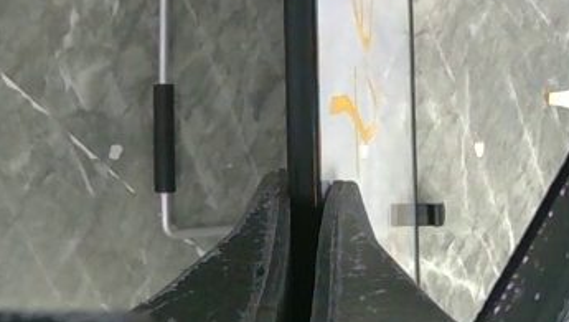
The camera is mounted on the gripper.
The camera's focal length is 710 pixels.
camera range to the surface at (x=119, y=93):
0.350 meters
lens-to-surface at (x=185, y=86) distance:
0.366 meters
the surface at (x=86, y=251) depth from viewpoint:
0.345 meters
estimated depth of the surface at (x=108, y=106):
0.348 meters
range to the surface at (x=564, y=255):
0.515 meters
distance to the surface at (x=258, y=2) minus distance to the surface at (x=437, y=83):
-0.067 meters
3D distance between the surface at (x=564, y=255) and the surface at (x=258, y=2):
0.300 meters
